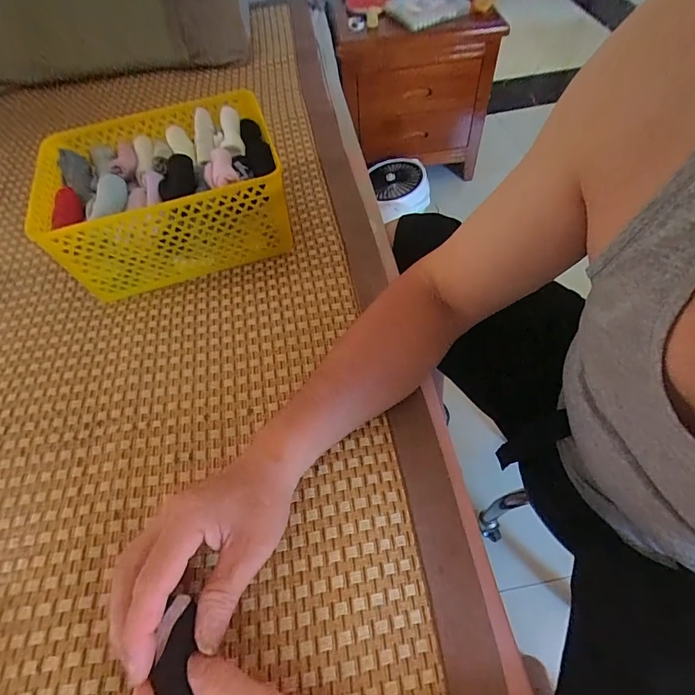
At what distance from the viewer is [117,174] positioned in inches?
19.00

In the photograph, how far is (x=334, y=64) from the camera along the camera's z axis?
1052 millimetres

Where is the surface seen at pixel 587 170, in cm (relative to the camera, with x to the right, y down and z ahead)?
(15.6, -11.5, 26.4)

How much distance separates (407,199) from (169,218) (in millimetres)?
838

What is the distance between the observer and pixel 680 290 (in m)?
0.229

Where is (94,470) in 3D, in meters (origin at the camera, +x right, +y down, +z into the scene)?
(-0.240, 0.117, 0.383)

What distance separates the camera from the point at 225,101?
20.75 inches

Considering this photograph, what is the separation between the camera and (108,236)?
17.03 inches

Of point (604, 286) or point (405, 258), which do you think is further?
point (405, 258)

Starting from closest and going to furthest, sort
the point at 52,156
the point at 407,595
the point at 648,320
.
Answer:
the point at 648,320 → the point at 407,595 → the point at 52,156

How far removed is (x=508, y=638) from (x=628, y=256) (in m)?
0.298

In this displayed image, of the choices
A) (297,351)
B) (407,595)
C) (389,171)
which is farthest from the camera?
(389,171)

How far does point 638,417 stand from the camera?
294 millimetres

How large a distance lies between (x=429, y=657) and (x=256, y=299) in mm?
385

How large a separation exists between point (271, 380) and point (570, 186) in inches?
12.47

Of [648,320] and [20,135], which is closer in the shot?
[648,320]

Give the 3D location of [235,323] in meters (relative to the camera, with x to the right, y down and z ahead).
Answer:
(-0.131, -0.028, 0.471)

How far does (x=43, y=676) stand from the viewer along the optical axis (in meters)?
0.292

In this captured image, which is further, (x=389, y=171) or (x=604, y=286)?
(x=389, y=171)

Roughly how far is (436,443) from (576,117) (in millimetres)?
288

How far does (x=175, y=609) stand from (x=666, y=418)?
349 millimetres

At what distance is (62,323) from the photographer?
0.484 metres

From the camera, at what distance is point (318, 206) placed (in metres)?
0.561
